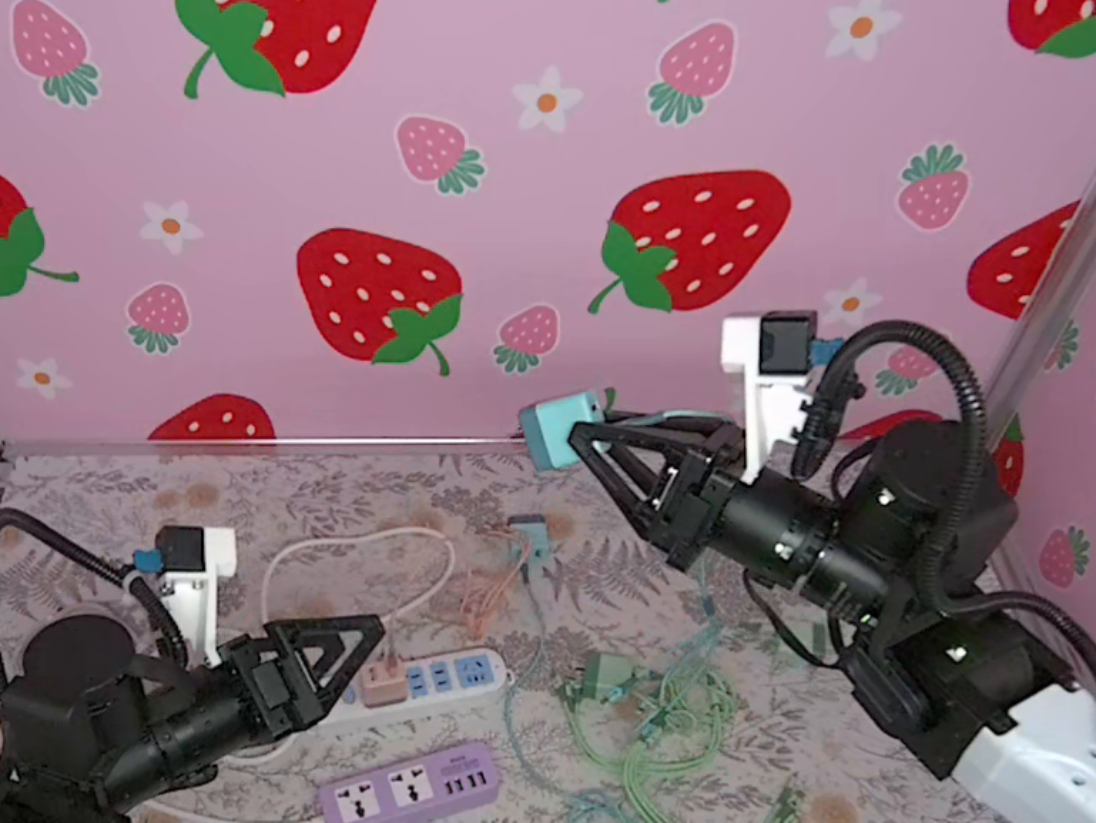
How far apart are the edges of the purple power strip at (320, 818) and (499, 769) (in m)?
0.166
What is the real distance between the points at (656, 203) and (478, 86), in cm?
21.7
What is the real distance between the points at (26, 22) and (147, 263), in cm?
24.9
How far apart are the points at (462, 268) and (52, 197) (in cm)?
41.7
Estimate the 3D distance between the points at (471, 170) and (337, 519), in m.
0.399
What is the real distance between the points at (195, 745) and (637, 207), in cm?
71.5
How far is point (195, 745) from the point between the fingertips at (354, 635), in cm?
13.6
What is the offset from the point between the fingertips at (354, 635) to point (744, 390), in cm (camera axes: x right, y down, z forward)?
22.2, -14.5, -13.5
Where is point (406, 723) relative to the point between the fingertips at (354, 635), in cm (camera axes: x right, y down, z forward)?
3.0, 11.1, 30.2
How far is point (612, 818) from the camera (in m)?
0.954
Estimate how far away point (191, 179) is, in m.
1.010
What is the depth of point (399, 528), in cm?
116.7
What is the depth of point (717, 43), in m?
0.921
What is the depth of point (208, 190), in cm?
103.0
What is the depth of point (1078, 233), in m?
1.042
